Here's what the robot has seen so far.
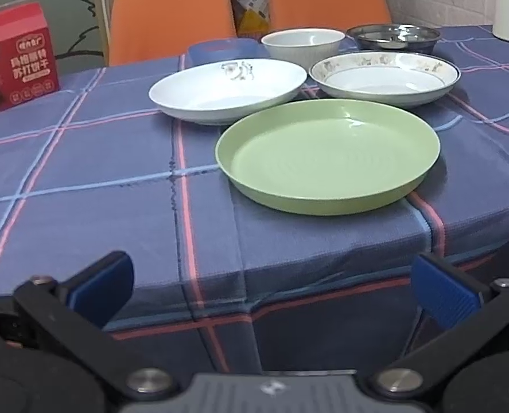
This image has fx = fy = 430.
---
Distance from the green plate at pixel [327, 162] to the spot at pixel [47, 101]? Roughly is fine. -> About 454 millimeters
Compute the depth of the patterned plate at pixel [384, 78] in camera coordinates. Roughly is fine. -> About 486 millimeters
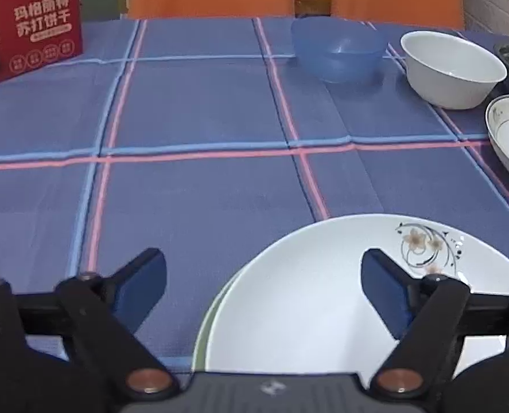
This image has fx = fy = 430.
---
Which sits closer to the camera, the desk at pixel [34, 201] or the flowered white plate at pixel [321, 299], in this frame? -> The flowered white plate
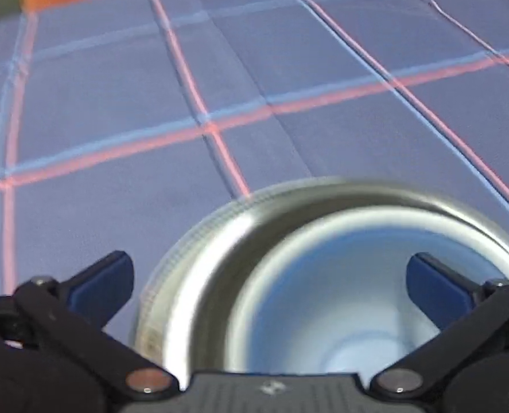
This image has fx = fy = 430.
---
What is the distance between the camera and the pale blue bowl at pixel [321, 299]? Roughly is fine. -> About 149 millimeters
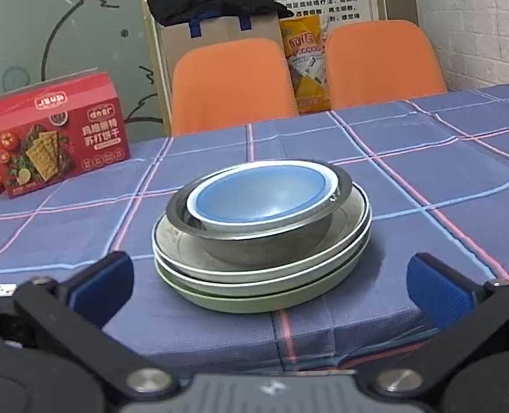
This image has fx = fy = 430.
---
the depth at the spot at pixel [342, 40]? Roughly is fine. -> About 1162 millimeters
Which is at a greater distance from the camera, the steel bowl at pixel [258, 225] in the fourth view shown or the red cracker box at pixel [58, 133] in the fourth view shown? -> The red cracker box
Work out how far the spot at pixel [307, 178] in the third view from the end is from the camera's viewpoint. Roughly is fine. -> About 299 millimeters
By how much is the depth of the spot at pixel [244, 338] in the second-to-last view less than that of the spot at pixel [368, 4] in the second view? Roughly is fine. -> 772 millimeters
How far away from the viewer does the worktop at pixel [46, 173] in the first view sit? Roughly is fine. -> About 376 millimeters
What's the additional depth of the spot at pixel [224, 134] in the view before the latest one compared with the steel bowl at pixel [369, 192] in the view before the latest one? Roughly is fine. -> About 124 millimeters
